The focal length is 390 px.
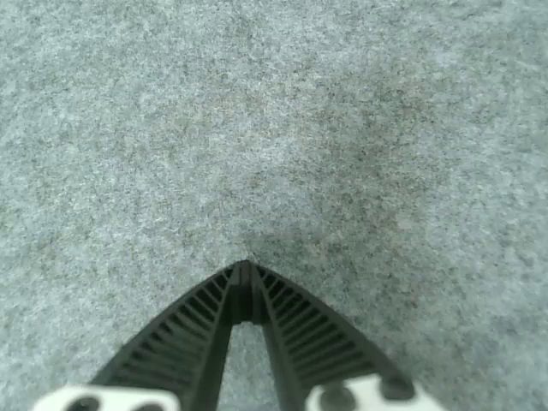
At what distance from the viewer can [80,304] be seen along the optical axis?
0.506ft

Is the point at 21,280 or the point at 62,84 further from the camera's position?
the point at 62,84

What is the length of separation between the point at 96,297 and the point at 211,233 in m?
0.052

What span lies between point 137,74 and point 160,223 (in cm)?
7.5

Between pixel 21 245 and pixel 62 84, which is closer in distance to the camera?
pixel 21 245

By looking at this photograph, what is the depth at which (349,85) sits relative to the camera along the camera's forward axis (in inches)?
6.94

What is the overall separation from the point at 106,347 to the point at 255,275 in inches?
2.88

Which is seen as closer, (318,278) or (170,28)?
(318,278)

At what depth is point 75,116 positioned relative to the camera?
0.583 ft

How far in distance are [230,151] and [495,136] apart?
0.114 meters

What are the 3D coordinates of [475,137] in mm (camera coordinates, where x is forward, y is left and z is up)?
(167, -87, 29)

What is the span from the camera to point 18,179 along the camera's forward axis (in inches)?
6.70

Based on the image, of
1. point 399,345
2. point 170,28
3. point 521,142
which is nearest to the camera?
point 399,345

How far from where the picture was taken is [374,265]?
0.154 meters

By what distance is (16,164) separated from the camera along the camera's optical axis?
172 mm

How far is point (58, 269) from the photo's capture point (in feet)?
0.520

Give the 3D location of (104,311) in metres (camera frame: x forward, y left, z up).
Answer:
(0.153, 0.066, -0.042)

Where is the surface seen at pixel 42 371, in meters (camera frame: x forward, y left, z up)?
(0.147, 0.088, -0.063)

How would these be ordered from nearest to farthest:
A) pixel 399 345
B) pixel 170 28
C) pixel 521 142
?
1. pixel 399 345
2. pixel 521 142
3. pixel 170 28

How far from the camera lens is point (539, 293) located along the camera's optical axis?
0.148 meters

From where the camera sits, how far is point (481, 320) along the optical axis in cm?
14.6

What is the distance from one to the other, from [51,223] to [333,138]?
12.6 cm
